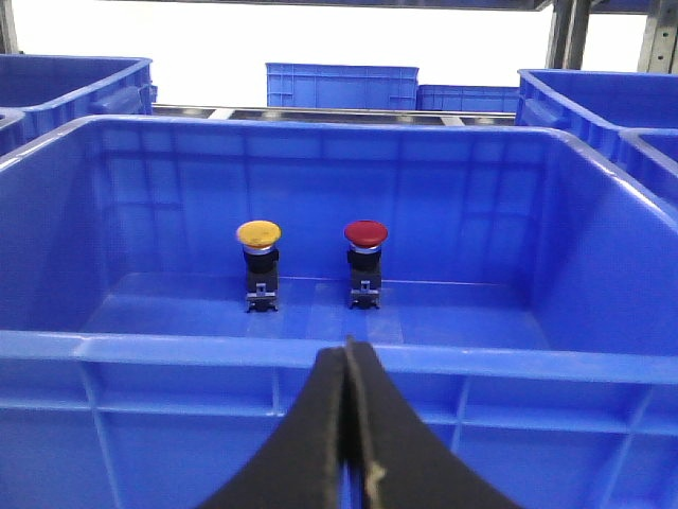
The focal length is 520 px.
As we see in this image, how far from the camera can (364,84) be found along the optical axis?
43.17 inches

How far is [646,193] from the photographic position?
31.3 cm

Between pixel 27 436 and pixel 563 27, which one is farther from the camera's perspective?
pixel 563 27

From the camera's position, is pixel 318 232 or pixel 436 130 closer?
pixel 436 130

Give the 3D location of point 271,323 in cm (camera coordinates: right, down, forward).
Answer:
(-6.0, 6.8, 43.8)

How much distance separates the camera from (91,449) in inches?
8.25

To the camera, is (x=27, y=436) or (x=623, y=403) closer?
(x=623, y=403)

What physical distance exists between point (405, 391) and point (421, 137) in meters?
0.284

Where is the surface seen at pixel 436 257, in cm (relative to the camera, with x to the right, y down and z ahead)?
(8.7, 1.3, 48.2)

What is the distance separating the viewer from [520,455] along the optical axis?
0.206m

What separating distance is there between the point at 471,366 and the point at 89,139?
1.242 ft

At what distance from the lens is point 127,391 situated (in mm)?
196

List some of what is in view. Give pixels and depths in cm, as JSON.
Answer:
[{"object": "yellow button", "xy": [260, 232], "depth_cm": 42.8}, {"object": "red button", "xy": [366, 234], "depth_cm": 43.2}]

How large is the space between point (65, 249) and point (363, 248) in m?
0.232

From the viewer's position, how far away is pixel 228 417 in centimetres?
19.9

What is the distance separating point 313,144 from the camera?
43.7cm

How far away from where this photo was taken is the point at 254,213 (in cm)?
46.9

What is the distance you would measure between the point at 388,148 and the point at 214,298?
20.3cm
